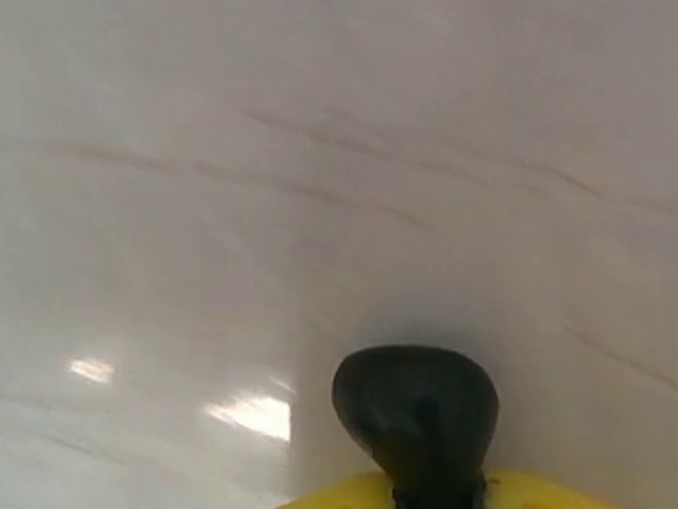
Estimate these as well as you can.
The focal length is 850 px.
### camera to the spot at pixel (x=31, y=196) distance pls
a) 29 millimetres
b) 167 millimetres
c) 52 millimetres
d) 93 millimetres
d

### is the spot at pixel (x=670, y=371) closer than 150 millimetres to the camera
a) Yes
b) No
a

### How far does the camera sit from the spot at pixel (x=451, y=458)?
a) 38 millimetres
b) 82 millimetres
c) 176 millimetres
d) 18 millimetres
b

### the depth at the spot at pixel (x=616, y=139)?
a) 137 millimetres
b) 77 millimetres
b

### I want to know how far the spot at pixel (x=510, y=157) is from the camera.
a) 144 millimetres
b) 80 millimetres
b

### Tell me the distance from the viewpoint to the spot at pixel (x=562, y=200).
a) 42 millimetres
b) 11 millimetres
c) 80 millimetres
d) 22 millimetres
c

